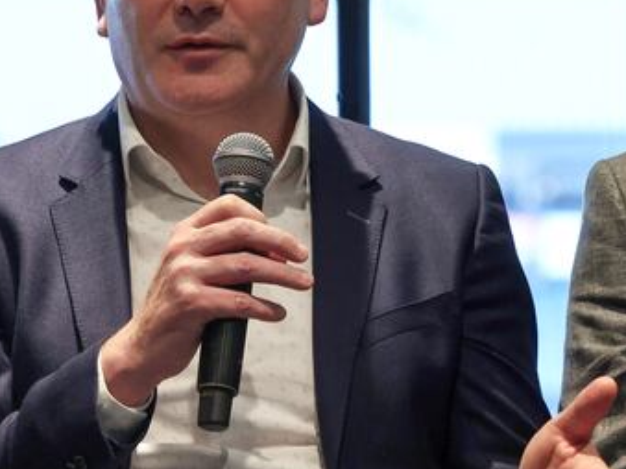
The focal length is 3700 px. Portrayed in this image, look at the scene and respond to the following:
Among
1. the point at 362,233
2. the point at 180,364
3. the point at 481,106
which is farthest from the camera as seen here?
the point at 481,106

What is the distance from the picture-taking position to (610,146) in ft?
26.9

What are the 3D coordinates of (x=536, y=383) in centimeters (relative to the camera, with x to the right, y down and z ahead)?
(26, 17, 423)

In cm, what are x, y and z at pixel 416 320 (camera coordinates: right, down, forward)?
(11, 9, 408)

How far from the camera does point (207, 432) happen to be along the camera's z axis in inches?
156

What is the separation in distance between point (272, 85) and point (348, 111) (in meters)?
2.15

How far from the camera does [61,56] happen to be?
824 cm

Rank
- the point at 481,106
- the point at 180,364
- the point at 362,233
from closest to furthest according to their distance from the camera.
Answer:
the point at 180,364
the point at 362,233
the point at 481,106

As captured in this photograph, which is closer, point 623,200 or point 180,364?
point 180,364

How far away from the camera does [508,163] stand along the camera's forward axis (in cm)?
832

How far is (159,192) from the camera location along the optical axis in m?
4.21

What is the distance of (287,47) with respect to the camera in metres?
4.16

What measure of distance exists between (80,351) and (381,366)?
1.10 feet

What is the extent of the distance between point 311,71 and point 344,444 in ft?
13.9

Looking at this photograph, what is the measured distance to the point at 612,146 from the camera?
821 cm

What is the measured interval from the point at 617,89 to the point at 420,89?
0.45 m

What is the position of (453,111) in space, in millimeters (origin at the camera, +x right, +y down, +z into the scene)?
(315, -276, 8307)

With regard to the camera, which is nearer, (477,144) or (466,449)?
(466,449)

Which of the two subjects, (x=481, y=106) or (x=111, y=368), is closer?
(x=111, y=368)

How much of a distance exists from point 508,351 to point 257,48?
45 centimetres

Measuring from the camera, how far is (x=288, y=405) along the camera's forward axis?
4.00 metres

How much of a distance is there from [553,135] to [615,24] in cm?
30

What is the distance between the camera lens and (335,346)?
3993 mm
